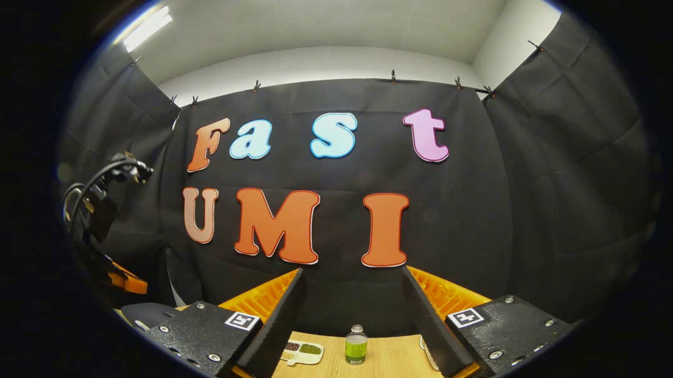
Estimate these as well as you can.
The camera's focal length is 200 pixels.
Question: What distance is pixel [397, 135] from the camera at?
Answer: 785 mm

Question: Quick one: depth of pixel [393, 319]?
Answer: 573 mm

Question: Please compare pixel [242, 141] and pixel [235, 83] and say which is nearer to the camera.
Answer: Pixel [242, 141]

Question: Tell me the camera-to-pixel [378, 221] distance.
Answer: 688 mm

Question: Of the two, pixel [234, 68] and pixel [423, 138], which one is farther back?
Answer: Pixel [234, 68]

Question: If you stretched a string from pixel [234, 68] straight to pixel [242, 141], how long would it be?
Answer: 2097 mm

